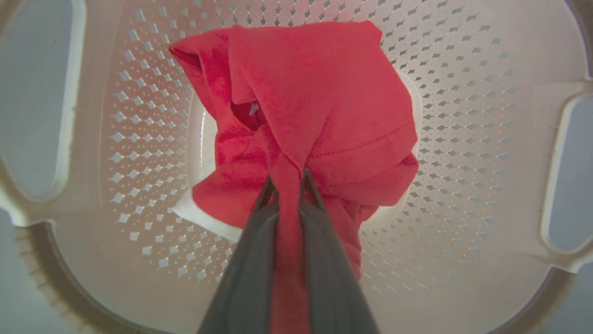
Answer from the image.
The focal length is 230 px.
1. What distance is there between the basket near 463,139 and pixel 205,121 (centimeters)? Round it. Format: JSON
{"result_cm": 26}
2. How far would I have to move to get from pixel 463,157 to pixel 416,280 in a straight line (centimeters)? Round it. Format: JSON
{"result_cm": 12}
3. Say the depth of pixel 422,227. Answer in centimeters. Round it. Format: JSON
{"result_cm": 24}
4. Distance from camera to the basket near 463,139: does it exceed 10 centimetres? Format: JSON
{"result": true}
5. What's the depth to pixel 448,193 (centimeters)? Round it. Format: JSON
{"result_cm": 23}
